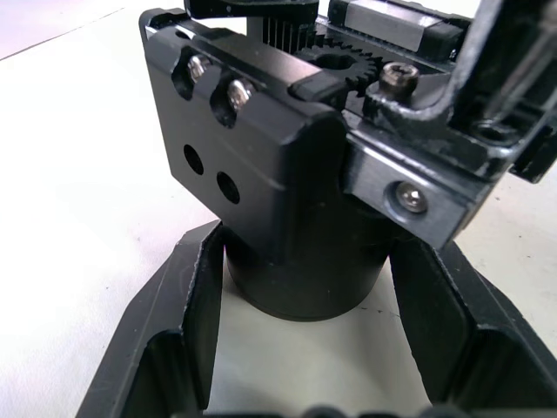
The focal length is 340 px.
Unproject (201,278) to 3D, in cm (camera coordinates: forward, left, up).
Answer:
(6.7, 1.4, -1.4)

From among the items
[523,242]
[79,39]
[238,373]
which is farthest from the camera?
[79,39]

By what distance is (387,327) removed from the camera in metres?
0.093

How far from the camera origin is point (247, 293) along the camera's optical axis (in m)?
0.088

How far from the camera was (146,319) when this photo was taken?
60 millimetres

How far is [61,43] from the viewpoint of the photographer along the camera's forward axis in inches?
8.30

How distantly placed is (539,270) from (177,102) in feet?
0.385

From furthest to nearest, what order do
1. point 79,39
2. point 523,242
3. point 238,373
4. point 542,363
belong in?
point 79,39
point 523,242
point 238,373
point 542,363

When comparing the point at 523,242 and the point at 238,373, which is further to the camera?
the point at 523,242

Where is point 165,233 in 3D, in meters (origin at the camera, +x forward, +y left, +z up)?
(0.111, 0.035, -0.009)

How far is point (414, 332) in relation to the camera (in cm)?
7.5

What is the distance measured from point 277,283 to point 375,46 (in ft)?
0.179

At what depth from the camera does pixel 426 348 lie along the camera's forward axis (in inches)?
2.76

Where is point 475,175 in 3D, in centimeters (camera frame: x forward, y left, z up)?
(5.1, -3.0, 0.4)

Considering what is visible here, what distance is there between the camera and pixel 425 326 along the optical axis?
71mm

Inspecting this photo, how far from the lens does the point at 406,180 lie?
5.3 centimetres

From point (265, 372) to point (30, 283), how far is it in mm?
72

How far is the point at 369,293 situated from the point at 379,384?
0.027m

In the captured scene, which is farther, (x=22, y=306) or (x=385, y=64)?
(x=22, y=306)

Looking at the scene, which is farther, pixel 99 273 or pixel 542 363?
pixel 99 273

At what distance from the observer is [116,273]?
102 millimetres

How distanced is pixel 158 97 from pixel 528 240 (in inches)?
4.83

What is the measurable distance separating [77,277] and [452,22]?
0.115 metres
